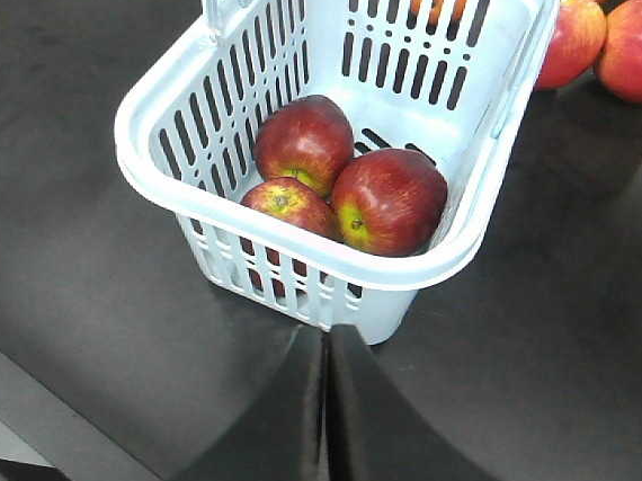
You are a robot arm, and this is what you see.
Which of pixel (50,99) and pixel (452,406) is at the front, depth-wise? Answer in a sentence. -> Pixel (452,406) is nearer.
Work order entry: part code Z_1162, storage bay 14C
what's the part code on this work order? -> The part code is Z_1162.
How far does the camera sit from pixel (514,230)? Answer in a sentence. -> That's 45.1 cm.
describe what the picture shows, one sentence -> A pale slotted plastic basket with dark red apples in it sits on a dark surface, with more fruit at the top right and dark gripper fingers at the bottom.
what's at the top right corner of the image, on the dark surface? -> red and orange fruit
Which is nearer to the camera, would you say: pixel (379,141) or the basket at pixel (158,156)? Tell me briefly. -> The basket at pixel (158,156), it seems.
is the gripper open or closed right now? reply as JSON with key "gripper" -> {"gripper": "closed"}
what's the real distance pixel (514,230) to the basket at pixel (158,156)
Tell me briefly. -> Approximately 28.8 cm.
